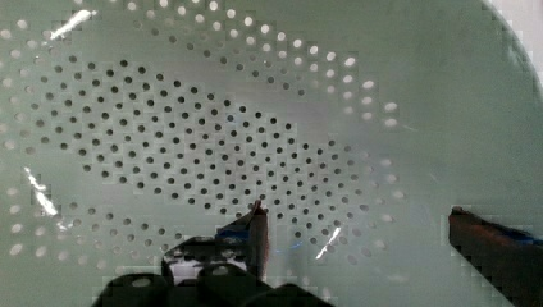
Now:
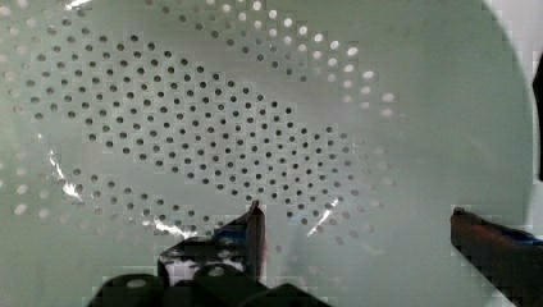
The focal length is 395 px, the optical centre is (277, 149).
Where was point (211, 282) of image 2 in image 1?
on the gripper
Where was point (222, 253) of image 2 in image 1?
on the gripper
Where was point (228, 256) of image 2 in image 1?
on the gripper
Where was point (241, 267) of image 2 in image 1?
on the gripper
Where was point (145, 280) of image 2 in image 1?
on the gripper
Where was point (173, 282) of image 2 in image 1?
on the gripper
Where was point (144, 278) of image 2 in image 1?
on the gripper
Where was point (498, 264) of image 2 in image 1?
on the gripper
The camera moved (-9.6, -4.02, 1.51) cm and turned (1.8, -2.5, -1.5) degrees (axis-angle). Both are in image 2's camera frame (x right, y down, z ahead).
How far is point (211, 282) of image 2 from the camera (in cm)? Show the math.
Same point in image 1: it moves with the camera, so can't triangulate
Depth ≈ 9.9 cm
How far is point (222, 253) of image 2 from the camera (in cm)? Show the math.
Same point in image 1: it moves with the camera, so can't triangulate
Depth ≈ 11.6 cm
